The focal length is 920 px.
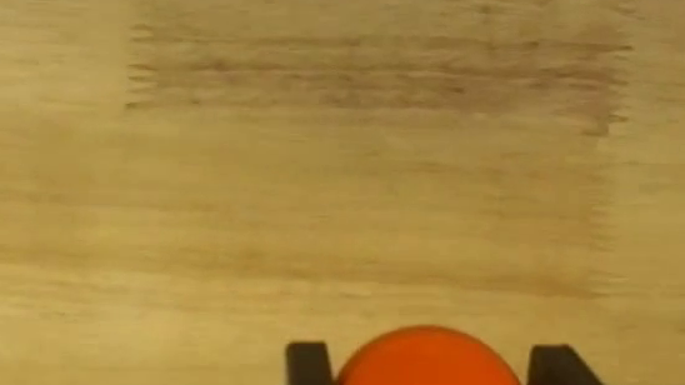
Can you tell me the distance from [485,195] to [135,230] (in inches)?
3.70

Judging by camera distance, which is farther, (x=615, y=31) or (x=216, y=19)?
(x=615, y=31)

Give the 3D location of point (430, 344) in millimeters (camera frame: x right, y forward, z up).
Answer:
(16, 166, -28)

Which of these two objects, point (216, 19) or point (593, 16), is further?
point (593, 16)

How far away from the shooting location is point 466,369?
0.17 metres

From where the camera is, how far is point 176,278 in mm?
236

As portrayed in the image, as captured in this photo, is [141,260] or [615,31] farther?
[615,31]

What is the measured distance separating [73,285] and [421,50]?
0.11 metres

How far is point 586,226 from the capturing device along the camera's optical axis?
25.9 centimetres

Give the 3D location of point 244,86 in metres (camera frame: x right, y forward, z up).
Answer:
(-0.026, 0.241, 0.027)

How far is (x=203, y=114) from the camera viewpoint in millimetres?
239

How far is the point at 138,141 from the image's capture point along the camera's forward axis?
235 mm

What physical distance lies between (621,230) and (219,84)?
0.384 ft

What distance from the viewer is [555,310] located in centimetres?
25.6

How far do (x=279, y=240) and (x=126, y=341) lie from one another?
0.05 m

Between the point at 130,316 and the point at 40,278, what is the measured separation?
25mm

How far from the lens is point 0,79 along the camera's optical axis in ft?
0.75

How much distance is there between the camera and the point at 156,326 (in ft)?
0.77

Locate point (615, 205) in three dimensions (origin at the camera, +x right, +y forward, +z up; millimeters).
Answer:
(74, 260, -4)

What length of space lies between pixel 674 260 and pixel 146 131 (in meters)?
0.15

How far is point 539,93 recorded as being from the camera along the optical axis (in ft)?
0.84
